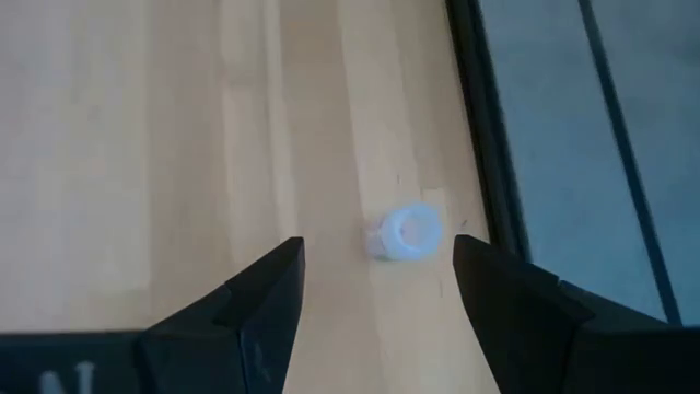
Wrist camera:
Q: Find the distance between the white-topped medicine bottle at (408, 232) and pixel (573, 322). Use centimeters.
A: Estimated: 14.0cm.
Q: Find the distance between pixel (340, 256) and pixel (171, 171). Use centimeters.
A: Estimated: 12.8cm.
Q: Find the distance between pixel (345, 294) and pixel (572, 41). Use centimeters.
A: Estimated: 134.7cm.
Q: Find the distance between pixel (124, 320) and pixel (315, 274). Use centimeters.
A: Estimated: 11.8cm.
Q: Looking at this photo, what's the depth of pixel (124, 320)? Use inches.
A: It's about 8.2in away.
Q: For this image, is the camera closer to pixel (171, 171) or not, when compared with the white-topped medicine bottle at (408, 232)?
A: no
